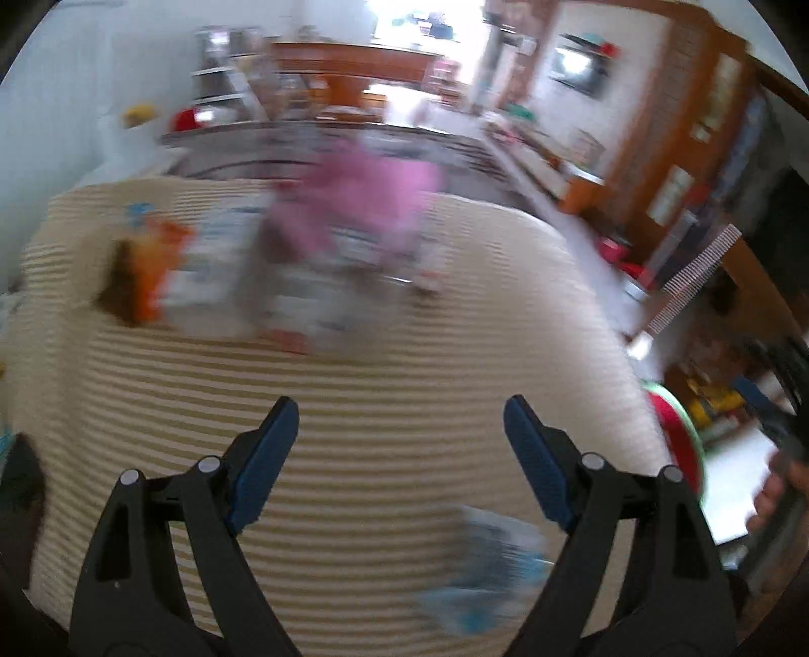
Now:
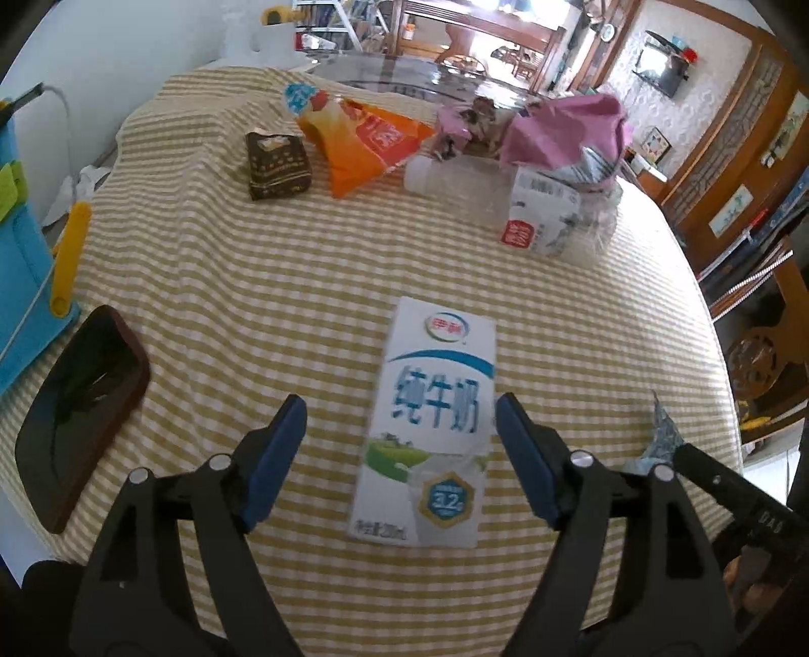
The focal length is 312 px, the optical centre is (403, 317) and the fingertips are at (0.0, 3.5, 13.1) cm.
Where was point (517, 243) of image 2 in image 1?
[300, 350]
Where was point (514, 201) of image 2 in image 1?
[276, 312]
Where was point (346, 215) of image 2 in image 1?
[177, 342]
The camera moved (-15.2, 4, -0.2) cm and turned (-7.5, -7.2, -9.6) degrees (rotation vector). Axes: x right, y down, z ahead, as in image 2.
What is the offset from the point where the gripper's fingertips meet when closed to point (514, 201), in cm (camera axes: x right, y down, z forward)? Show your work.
Same point in image 1: (276, 312)
Lens distortion: too large to triangulate
Estimated depth ≈ 20.7 cm
Right of the camera ≈ 8.2 cm
Down from the camera ≈ -8.5 cm
Offset = (right, down, depth) - fingertips = (8.2, -8.5, 20.7) - (0.0, 3.5, 13.1) = (8.2, -12.0, 7.6) cm
Is that point where the fingertips would close? no
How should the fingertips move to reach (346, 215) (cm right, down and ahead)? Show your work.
Same point in image 1: (177, 342)
Lens distortion: too large to triangulate
Estimated depth ≈ 22.3 cm
Right of the camera ≈ -4.3 cm
Down from the camera ≈ -7.7 cm
Offset = (right, down, depth) - fingertips = (-4.3, -7.7, 22.3) - (0.0, 3.5, 13.1) = (-4.3, -11.2, 9.2) cm
Is that point where the fingertips would close? no
